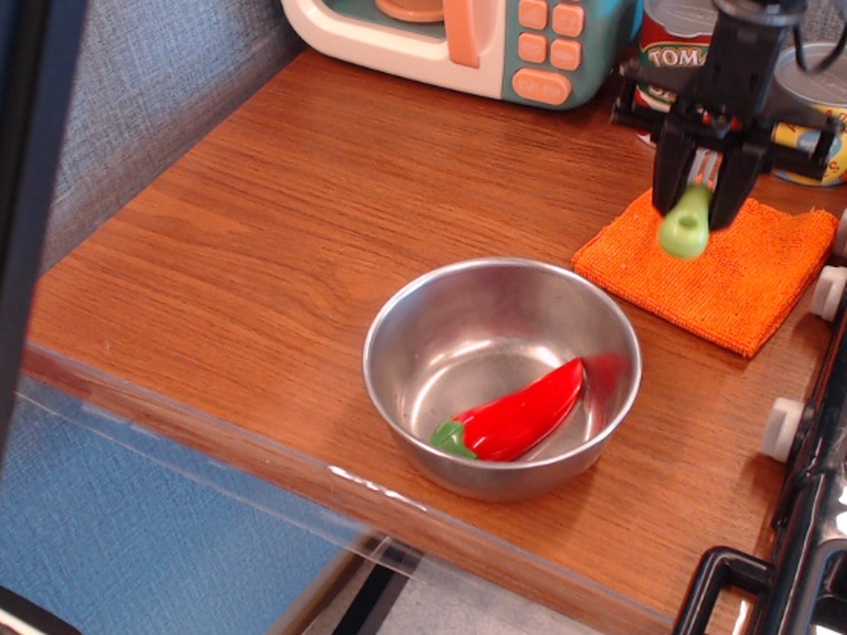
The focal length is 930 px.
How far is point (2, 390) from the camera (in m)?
0.156
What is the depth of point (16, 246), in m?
0.147
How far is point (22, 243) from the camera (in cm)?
14.8
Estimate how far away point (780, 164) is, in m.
0.430
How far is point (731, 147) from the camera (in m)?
0.434
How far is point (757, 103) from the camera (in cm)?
41.0
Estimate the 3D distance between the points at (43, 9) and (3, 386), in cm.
6.3
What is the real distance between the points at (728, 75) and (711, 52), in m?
0.013
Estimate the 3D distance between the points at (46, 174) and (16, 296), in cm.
2.1
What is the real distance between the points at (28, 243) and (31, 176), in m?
0.011
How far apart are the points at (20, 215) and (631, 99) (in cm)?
33.8
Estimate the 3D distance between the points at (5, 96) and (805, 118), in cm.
35.2
